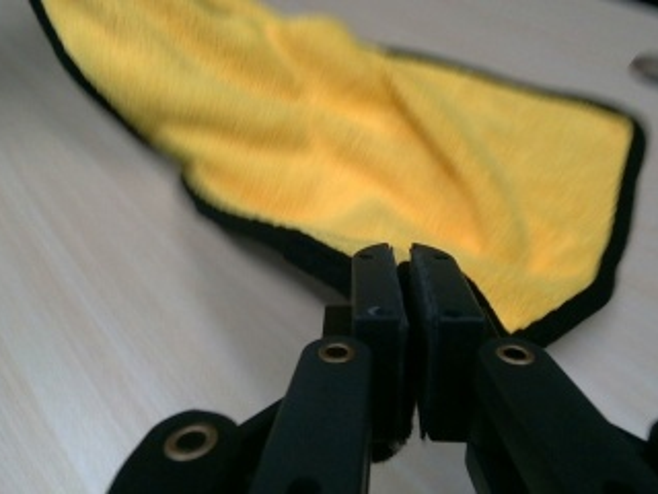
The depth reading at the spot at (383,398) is 3 inches.
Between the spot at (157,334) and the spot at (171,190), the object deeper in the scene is the spot at (171,190).
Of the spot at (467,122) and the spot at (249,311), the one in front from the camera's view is the spot at (249,311).
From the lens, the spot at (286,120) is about 10 inches away.
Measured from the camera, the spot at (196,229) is 9 inches away.
